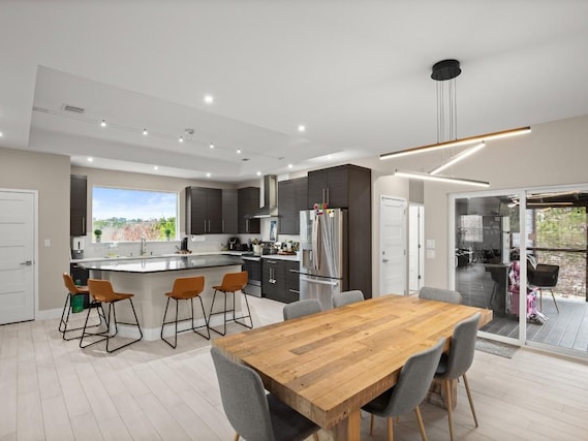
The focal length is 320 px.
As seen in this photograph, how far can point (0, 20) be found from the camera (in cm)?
195

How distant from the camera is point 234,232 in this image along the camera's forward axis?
26.5 feet

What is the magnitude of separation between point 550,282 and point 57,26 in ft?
17.6

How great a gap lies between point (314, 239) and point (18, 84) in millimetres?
3960

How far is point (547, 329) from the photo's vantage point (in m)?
3.83

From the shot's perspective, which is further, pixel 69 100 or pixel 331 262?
pixel 331 262

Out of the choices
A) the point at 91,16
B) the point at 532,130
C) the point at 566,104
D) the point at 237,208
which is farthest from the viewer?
the point at 237,208

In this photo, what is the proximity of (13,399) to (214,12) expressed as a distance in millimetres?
3454

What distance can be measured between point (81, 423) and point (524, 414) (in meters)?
3.43

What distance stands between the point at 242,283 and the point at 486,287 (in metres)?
3.43

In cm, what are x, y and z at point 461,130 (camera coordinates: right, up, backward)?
(213, 114, -396)

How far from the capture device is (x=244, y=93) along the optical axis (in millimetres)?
3001

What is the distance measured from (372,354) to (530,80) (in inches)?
105

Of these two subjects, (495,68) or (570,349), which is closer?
(495,68)

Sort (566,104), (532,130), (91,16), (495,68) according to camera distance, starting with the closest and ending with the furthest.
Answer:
1. (91,16)
2. (495,68)
3. (566,104)
4. (532,130)

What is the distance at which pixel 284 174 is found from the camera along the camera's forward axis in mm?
7170

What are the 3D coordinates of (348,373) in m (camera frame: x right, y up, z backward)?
(0.27, -0.76, -1.56)

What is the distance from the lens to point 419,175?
8.27 ft

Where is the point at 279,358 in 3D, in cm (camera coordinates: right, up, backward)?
(-8, -76, -173)

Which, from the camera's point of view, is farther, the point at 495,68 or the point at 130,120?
the point at 130,120

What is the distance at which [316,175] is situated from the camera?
17.9 ft

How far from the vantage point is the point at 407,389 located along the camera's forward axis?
5.40 feet

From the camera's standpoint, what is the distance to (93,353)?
3682mm
